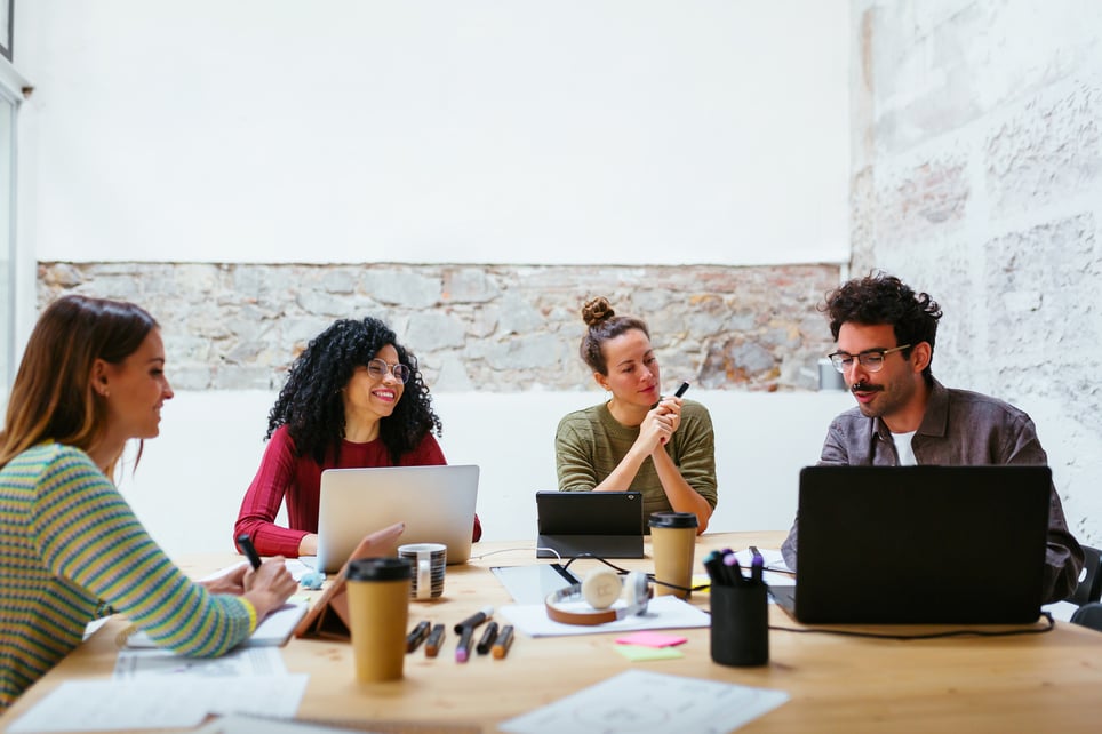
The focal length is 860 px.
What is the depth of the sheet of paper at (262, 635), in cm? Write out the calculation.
Endpoints: (125, 646), (307, 612)
Real size: about 29.8 cm
Apparent size = sqrt((307 - 125)^2 + (646 - 612)^2) = 185 px
Distance = focal length * real size / apparent size = 860 * 29.8 / 185 = 138.5 cm
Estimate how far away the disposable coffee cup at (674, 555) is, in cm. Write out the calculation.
Endpoints: (678, 512), (678, 597)
Real size: about 16.3 cm
Apparent size = 597 - 512 = 85 px
Distance = focal length * real size / apparent size = 860 * 16.3 / 85 = 164.9 cm
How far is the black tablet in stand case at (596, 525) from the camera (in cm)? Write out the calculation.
Endpoints: (537, 524), (644, 525)
Real size: about 26.9 cm
Apparent size = sqrt((644 - 537)^2 + (525 - 524)^2) = 107 px
Distance = focal length * real size / apparent size = 860 * 26.9 / 107 = 216.2 cm
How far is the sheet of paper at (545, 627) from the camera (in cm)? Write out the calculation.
Endpoints: (506, 622), (704, 611)
Real size: about 33.3 cm
Apparent size = sqrt((704 - 506)^2 + (622 - 611)^2) = 198 px
Distance = focal length * real size / apparent size = 860 * 33.3 / 198 = 144.6 cm
